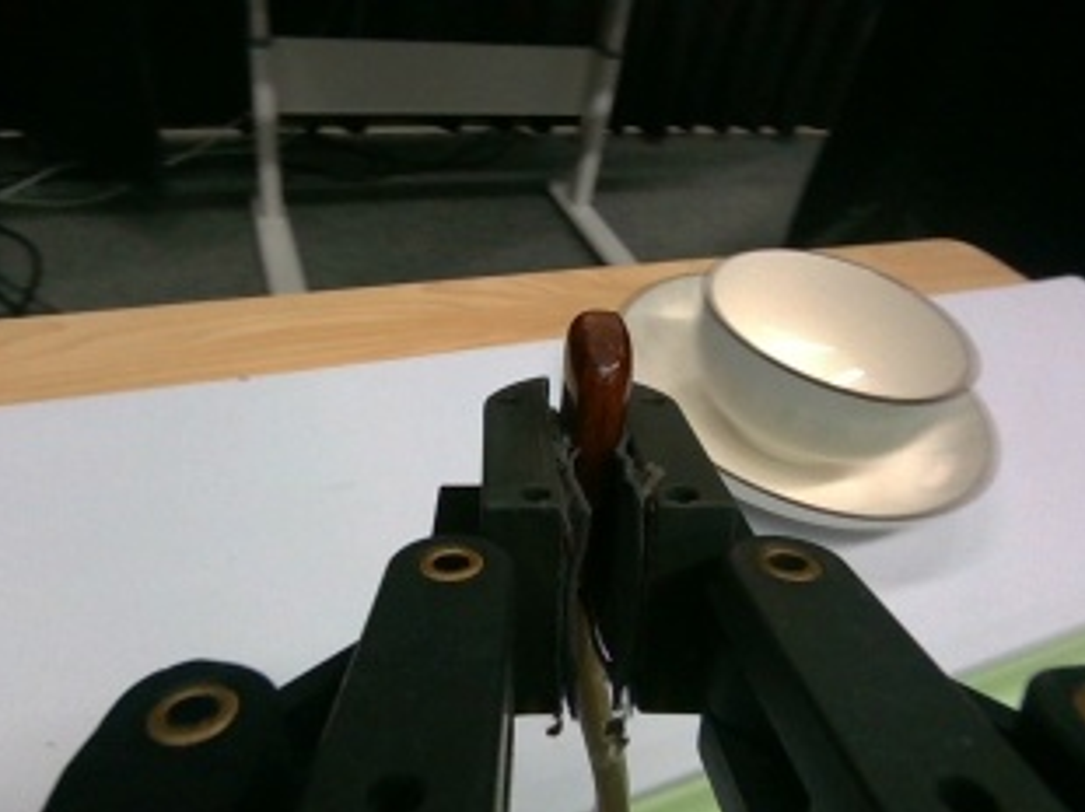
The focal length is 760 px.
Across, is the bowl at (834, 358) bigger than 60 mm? Yes
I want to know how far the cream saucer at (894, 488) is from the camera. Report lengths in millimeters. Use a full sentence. The distance from the camera to the cream saucer at (894, 488) is 331 mm.
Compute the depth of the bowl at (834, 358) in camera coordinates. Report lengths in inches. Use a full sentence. Seen from the camera, the bowl at (834, 358) lies at a depth of 14.4 in.
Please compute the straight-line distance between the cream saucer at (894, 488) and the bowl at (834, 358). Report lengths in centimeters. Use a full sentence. The cream saucer at (894, 488) and the bowl at (834, 358) are 7.0 cm apart.
